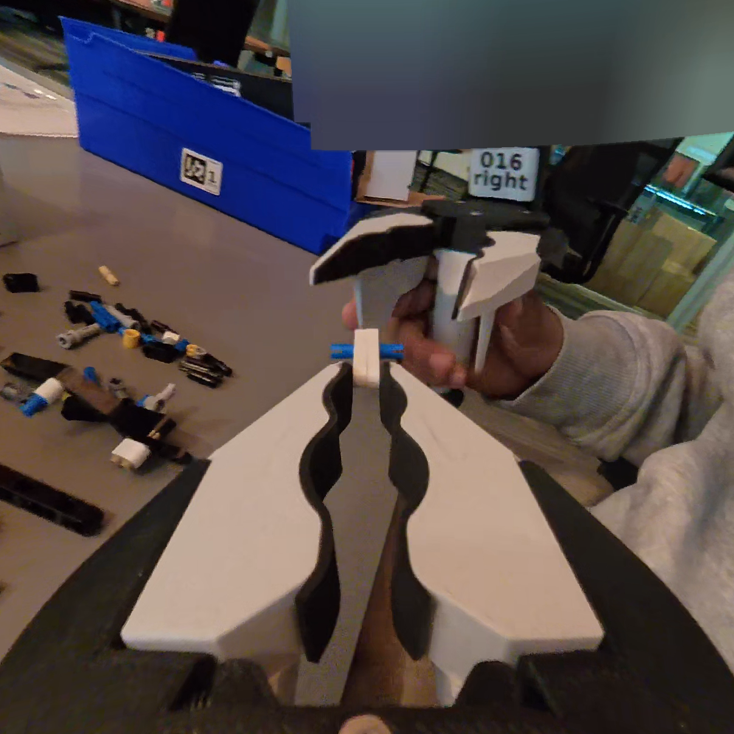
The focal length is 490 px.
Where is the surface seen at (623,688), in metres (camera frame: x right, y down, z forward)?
(0.031, 0.039, 0.055)

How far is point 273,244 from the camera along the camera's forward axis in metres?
0.481

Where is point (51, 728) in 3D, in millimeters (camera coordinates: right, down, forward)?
(-35, 41, 52)

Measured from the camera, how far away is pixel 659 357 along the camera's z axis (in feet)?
1.013

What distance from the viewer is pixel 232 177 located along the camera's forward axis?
483mm

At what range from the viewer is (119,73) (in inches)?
18.23

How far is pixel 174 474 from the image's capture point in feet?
0.679

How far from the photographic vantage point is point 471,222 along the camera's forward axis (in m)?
0.268

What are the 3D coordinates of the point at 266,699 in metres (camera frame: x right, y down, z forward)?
(-0.012, 0.039, 0.054)

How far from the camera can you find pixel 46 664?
0.058 m

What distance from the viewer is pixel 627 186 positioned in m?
2.166

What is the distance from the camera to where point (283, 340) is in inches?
13.21
